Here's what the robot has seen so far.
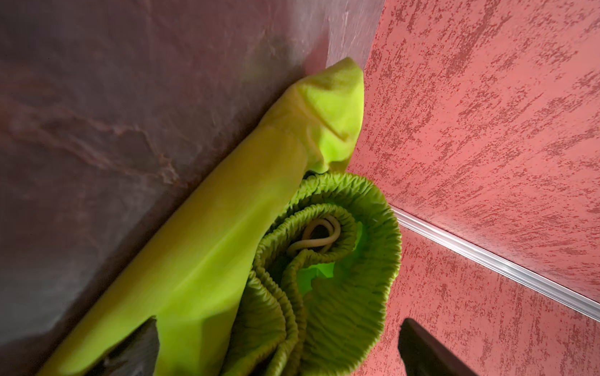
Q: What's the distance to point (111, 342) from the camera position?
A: approx. 61mm
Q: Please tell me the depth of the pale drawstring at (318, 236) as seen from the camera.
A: approx. 147mm
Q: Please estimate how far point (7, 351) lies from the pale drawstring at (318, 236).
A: approx. 125mm
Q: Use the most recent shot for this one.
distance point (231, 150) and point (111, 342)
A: approx. 73mm
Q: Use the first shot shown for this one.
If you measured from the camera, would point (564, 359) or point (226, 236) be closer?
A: point (226, 236)
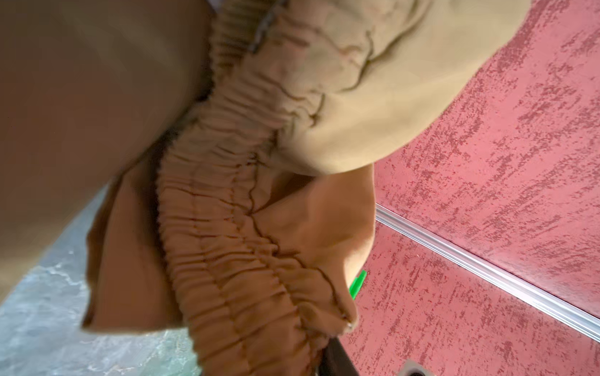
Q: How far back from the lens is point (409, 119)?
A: approx. 96mm
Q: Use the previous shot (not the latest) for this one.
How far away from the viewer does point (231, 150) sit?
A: approx. 105mm
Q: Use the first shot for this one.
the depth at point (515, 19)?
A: approx. 315mm
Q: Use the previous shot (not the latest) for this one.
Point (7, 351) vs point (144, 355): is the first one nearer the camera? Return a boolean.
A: true
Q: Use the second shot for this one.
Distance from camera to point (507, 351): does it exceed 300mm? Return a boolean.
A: true
